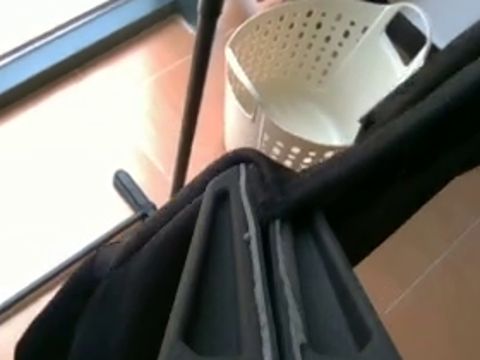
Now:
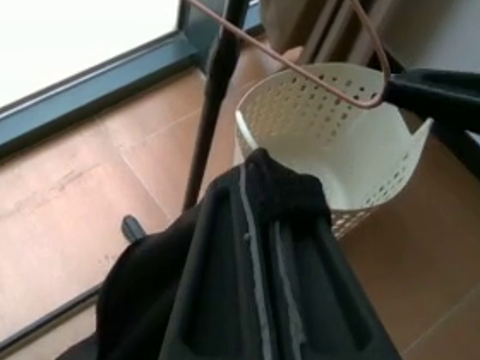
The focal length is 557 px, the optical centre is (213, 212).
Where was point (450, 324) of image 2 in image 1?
[451, 258]
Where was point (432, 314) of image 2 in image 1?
[434, 249]
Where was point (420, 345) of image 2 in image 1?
[424, 280]
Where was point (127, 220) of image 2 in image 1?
[119, 174]
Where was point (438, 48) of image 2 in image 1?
out of view
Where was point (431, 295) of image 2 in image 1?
[431, 230]
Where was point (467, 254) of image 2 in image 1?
[465, 188]
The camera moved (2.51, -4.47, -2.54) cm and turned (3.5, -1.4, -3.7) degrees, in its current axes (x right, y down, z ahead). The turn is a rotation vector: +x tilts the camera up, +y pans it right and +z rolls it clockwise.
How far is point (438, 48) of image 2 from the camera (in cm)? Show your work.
In image 1: out of view, so can't triangulate
Depth by eye ~ 155.2 cm
